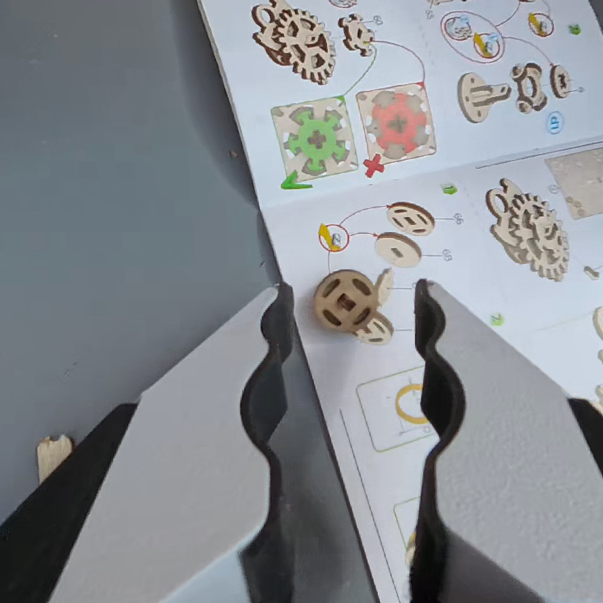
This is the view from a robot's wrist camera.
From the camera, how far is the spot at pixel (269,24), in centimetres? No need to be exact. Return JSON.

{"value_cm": 19}

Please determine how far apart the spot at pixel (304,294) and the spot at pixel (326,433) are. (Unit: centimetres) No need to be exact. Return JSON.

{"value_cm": 4}

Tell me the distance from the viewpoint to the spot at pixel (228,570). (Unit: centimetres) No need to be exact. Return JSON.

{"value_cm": 7}

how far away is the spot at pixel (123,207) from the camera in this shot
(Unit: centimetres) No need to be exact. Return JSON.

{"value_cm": 18}

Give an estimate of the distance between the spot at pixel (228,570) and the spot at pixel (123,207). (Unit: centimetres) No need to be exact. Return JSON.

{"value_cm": 14}

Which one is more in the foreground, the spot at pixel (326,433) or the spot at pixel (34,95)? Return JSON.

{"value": "spot at pixel (326,433)"}

